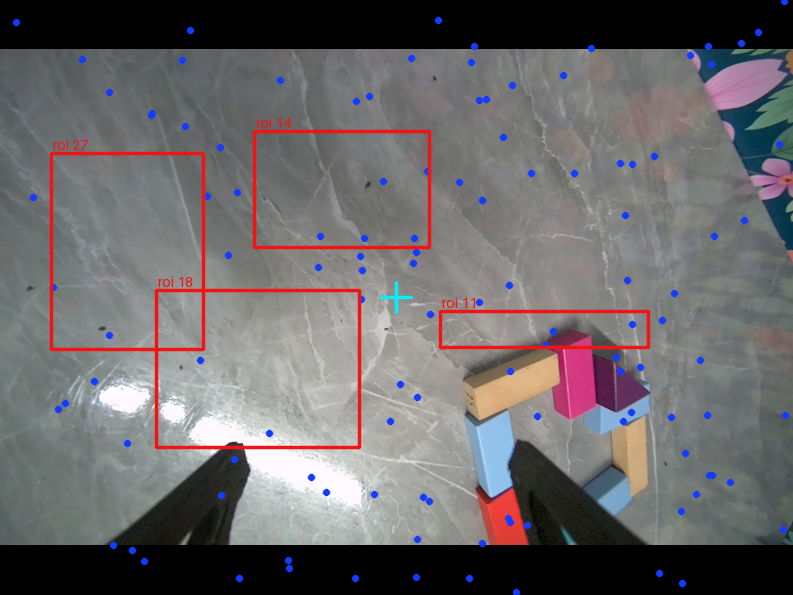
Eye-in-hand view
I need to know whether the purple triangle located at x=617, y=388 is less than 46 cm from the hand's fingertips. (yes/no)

Yes.

